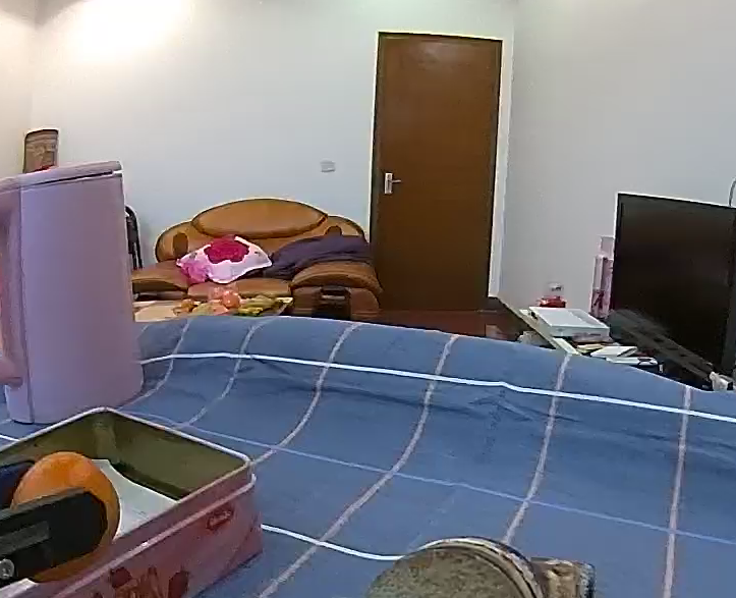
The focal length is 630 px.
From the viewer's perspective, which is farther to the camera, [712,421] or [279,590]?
[712,421]

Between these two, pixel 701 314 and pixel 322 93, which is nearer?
pixel 701 314

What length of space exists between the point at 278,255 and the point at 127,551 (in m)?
3.523

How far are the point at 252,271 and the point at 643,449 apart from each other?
3.340m

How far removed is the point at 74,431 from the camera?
0.363 meters

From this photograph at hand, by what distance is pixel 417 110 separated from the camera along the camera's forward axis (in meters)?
4.372

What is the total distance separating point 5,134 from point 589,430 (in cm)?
463.3

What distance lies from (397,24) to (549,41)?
125.5 cm

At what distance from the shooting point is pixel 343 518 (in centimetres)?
33.2

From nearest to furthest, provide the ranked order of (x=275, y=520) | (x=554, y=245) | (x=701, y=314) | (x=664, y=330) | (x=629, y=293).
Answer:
(x=275, y=520), (x=701, y=314), (x=664, y=330), (x=629, y=293), (x=554, y=245)

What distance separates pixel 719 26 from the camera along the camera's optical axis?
1.671 m

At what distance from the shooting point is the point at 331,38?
4.258 metres

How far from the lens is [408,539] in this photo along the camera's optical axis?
12.19 inches

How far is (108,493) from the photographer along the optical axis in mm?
169

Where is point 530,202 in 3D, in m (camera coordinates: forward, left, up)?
(3.808, -0.990, 0.631)

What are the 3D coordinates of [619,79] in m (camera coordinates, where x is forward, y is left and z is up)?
(2.483, -1.041, 1.014)

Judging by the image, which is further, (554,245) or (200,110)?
(200,110)

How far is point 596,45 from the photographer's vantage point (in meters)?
2.748

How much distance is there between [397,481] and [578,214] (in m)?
2.819

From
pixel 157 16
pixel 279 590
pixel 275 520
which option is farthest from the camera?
pixel 157 16

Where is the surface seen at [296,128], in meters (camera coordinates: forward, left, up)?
(4.333, 0.518, 1.222)

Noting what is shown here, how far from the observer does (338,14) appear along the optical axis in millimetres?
4236

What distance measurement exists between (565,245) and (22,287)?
3005 mm
